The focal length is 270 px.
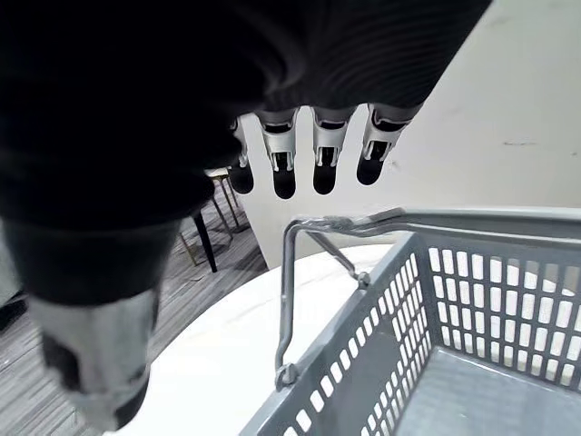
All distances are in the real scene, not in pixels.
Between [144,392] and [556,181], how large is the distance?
513mm

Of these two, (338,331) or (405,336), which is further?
(405,336)

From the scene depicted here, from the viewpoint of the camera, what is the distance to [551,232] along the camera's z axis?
13.8 centimetres

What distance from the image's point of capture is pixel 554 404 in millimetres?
271

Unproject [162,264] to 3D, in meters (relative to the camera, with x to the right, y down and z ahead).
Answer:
(-0.029, 0.009, 0.065)

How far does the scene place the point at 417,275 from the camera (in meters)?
0.312

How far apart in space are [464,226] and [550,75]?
32.4cm

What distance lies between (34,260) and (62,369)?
1.14 inches

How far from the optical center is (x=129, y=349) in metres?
0.066

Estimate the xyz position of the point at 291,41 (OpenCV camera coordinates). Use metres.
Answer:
(0.002, -0.038, 0.055)

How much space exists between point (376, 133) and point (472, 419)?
33.0cm

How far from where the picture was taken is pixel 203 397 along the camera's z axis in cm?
45.6

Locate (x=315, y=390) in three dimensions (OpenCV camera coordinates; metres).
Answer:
(0.025, 0.123, 0.209)

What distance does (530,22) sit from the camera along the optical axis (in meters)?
0.310

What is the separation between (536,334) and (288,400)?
27.5 centimetres

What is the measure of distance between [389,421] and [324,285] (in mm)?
343

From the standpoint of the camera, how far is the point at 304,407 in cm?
20.1

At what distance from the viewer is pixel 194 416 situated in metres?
0.432

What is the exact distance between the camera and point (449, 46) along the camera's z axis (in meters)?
0.064

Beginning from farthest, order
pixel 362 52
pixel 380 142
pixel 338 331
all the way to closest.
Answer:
pixel 338 331 > pixel 380 142 > pixel 362 52

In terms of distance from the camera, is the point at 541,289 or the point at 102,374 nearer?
the point at 102,374

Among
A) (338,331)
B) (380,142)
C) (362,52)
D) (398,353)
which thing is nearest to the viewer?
(362,52)

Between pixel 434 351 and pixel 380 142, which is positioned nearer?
pixel 380 142
